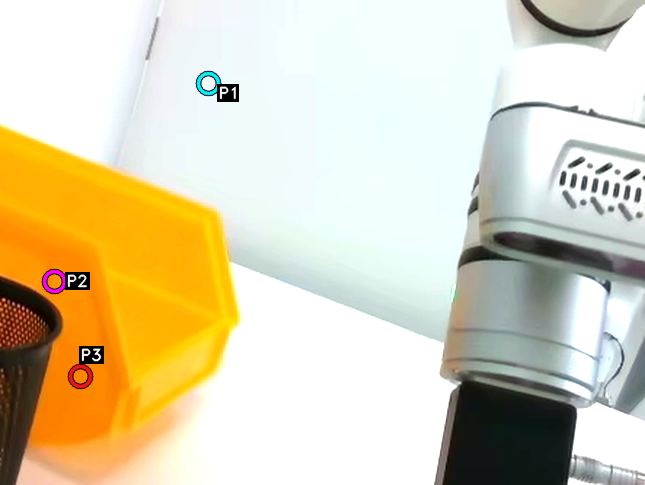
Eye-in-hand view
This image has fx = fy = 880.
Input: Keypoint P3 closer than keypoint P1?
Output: yes
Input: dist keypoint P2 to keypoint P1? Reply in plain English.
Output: roughly 48.0 cm
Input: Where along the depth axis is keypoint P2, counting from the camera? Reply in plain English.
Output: It's roughly 42.5 cm from the lens.
